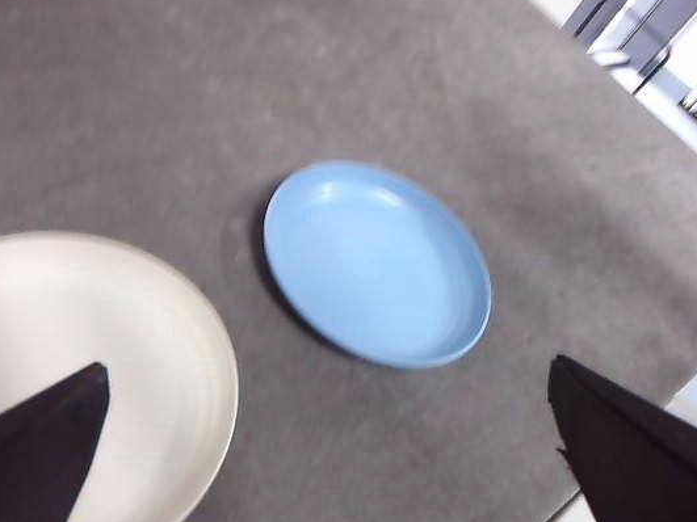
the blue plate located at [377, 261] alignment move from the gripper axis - right by 3.8 centimetres / down by 12.9 centimetres
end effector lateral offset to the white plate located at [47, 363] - left by 16.8 centimetres
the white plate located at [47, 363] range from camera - 35.4 centimetres
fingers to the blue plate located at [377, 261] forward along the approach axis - 36.0 centimetres
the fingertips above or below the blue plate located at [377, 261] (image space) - below
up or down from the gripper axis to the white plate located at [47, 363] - down
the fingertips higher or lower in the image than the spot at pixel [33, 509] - higher
